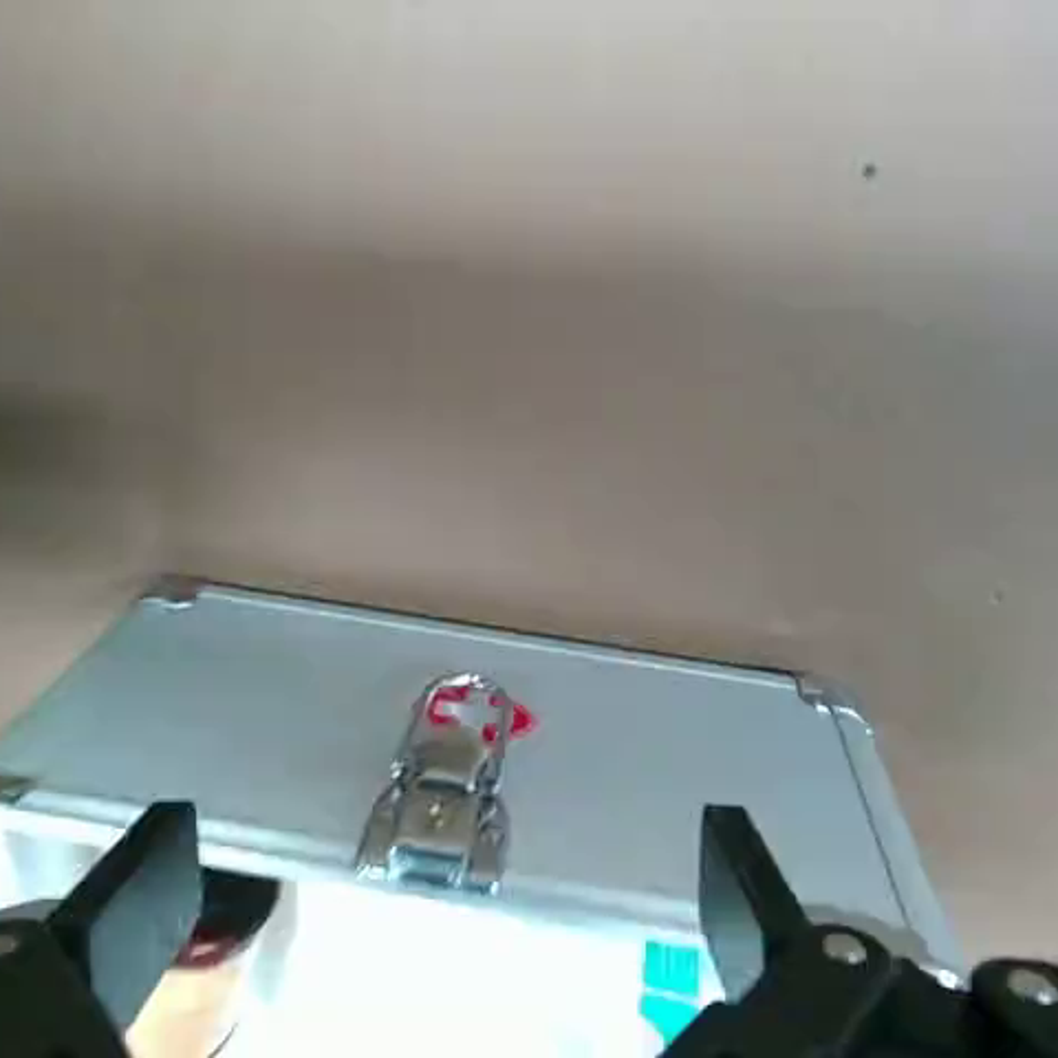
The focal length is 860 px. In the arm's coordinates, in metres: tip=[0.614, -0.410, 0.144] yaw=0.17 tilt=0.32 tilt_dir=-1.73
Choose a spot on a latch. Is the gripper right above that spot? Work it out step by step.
Latch: at (441, 770)
Going straight down, the gripper lands at: (527, 515)
Gap right in the image ≈ -0.013 m
Gap up in the image ≈ -0.030 m
Image right, in the arm's axes = (cos(yaw), sin(yaw)) = (cos(0.17), sin(0.17)) = (0.986, 0.169)
Image up, in the arm's axes = (-sin(yaw), cos(yaw)) = (-0.169, 0.986)
Move = gap right * image right + gap up * image up = -0.013 * (0.986, 0.169) + (-0.030) * (-0.169, 0.986) = (-0.008, -0.032) m
Goal = tip + move = (0.614, -0.410) + (-0.008, -0.032) = (0.606, -0.442) m
Distance to move = sqrt((-0.008)^2 + (-0.032)^2) = 0.033 m
Lined up (within 0.02 m)? 0.033 >= 0.02, so no
